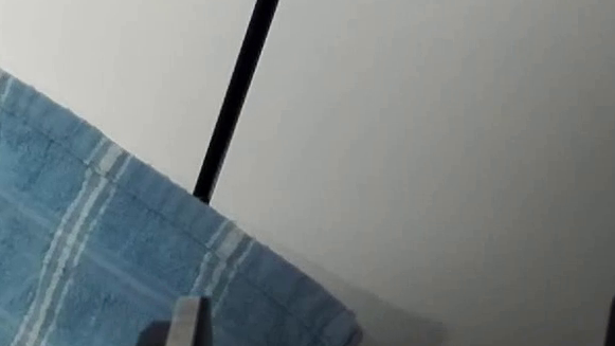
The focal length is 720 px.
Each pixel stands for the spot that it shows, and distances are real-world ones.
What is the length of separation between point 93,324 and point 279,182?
98 mm

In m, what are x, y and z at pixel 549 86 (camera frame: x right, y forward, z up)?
(0.076, 0.238, 0.027)

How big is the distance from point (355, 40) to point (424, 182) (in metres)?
0.05

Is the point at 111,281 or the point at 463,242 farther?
the point at 111,281

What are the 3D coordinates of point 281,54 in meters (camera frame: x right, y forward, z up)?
(-0.010, 0.257, 0.041)

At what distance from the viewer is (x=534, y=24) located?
238 mm

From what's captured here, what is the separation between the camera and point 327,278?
26.1cm

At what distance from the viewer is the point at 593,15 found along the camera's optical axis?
0.23m

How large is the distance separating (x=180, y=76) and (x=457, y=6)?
0.10m

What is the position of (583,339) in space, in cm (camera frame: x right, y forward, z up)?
(9.1, 24.2, -5.5)

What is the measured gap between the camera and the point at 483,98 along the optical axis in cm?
24.3

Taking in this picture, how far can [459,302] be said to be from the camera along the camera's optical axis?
0.822ft

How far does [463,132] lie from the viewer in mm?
246

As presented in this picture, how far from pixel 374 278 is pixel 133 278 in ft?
0.31

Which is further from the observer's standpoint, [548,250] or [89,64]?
[89,64]

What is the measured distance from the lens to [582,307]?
9.51 inches

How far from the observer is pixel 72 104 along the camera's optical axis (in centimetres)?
28.0

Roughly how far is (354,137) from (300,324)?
70 mm

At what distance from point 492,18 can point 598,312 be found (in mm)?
102

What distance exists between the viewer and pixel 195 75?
0.27 meters
